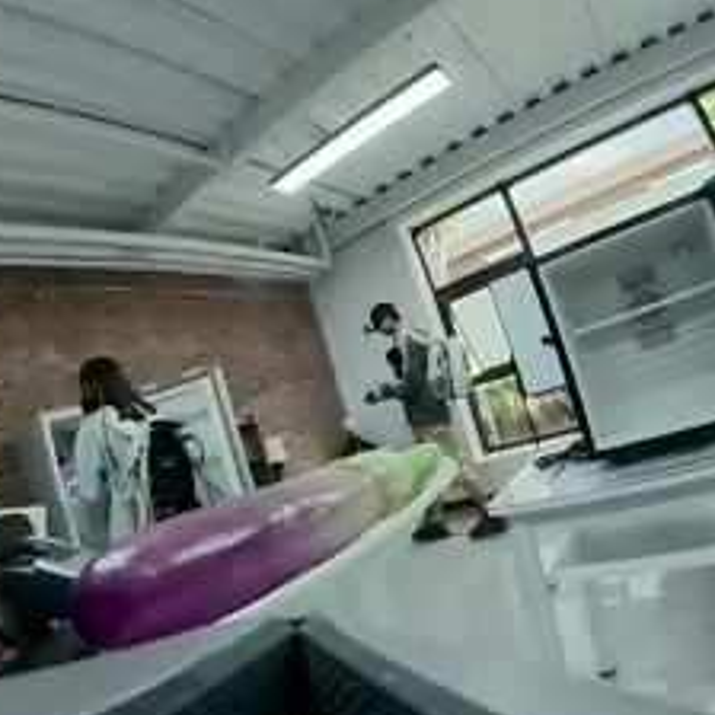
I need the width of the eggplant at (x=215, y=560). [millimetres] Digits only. 37
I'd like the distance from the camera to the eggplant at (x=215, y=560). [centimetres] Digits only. 17.4
